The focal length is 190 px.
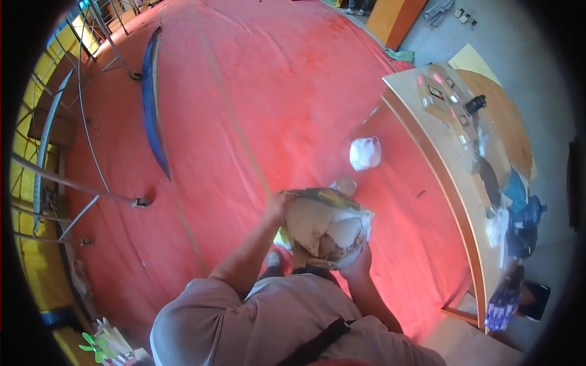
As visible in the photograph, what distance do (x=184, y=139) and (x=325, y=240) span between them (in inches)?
61.12

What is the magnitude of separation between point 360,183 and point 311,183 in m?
0.404

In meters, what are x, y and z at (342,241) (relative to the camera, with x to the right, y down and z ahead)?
(0.141, 0.177, 0.553)

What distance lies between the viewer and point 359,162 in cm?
143.6

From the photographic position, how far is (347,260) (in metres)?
0.502

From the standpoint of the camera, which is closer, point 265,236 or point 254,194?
point 265,236

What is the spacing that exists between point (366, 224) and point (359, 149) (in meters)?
0.967

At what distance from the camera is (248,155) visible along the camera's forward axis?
1.433 metres

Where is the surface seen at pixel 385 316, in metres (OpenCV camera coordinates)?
(0.233, 0.347, 0.363)

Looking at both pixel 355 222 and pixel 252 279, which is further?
pixel 355 222

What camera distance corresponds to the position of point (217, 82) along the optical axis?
5.251 feet

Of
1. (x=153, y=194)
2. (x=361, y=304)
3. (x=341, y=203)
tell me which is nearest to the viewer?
(x=361, y=304)

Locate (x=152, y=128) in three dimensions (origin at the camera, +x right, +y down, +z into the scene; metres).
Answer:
(-1.389, -0.537, 1.340)

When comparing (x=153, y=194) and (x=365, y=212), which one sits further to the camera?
(x=153, y=194)

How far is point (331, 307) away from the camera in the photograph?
0.983 ft

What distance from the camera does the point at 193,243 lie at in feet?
4.110

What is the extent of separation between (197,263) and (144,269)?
0.652 m

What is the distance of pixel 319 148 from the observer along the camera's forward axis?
1491 mm

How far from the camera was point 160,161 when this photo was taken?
133.8 cm

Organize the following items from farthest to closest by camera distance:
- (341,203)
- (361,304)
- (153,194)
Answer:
(153,194)
(341,203)
(361,304)

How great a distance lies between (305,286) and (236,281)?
0.157 metres

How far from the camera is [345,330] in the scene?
19.3cm

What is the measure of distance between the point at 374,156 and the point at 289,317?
1.442m
